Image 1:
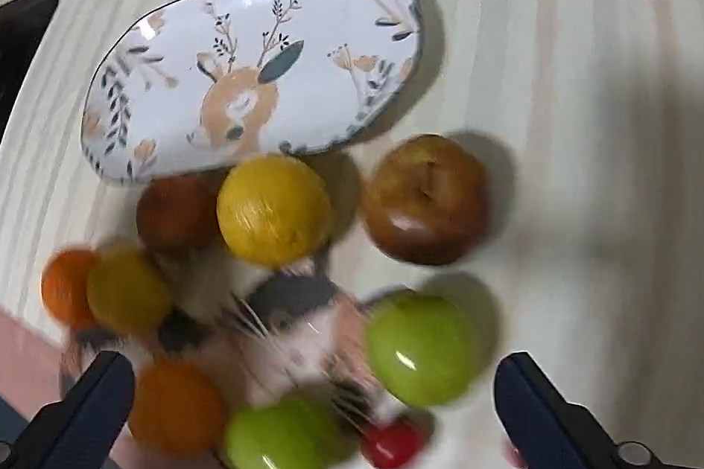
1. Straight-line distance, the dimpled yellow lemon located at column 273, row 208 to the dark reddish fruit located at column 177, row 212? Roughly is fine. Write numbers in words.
seven centimetres
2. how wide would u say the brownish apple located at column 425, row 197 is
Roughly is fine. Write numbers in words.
six centimetres
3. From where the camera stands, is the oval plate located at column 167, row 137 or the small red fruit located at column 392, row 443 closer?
the small red fruit
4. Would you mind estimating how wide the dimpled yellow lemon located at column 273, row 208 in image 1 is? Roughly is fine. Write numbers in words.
six centimetres
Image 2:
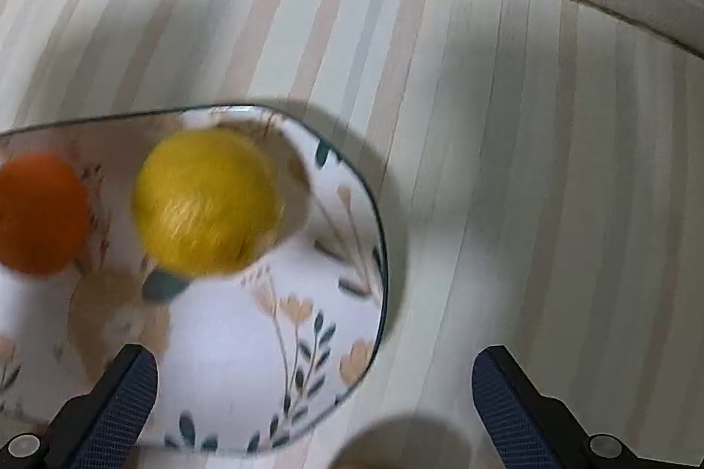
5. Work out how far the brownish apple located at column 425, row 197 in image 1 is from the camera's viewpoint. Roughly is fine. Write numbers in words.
twenty centimetres
